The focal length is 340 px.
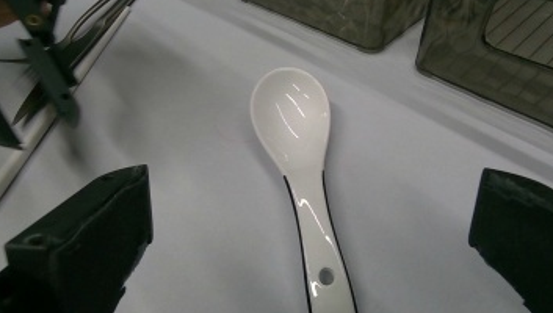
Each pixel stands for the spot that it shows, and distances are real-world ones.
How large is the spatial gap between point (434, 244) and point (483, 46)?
4.24 inches

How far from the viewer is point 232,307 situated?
13.5 cm

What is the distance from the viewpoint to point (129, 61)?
0.258 m

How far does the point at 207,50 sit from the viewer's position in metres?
0.254

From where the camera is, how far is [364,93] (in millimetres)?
204

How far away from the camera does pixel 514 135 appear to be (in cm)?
17.1

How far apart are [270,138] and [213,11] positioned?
169 millimetres

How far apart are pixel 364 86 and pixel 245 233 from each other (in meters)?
0.116

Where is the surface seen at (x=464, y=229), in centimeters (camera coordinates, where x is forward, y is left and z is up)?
(14.3, -7.9, -3.1)

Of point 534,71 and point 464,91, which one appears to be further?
point 464,91

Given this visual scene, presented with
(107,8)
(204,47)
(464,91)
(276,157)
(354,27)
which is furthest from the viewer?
(107,8)

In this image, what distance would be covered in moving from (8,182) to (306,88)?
0.179m

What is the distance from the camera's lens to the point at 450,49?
18.8 cm

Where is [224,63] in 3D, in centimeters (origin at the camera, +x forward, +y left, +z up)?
(24.2, 3.7, 6.6)

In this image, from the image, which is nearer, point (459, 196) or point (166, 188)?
point (459, 196)

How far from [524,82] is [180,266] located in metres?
0.188

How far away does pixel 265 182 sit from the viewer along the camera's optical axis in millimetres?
172

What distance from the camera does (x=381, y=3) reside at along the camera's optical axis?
8.14 inches

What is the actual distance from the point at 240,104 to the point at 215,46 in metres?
0.073

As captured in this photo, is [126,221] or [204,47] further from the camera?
[204,47]

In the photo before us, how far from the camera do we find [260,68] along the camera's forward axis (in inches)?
9.17

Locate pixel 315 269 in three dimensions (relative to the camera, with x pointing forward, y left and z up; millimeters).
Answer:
(137, -16, -46)

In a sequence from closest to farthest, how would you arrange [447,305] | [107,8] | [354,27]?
1. [447,305]
2. [354,27]
3. [107,8]
